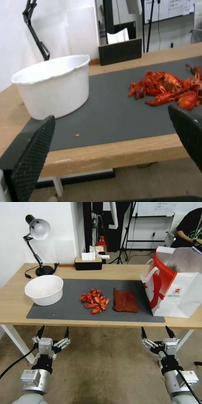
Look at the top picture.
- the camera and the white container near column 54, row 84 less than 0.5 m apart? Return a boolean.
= true
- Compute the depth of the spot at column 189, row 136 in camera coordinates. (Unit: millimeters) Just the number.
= 92
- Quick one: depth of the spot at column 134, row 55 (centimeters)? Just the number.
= 76
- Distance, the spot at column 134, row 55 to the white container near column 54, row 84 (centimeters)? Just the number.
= 55
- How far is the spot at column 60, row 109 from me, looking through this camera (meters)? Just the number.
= 0.37
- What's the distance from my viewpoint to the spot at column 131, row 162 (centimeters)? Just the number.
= 25
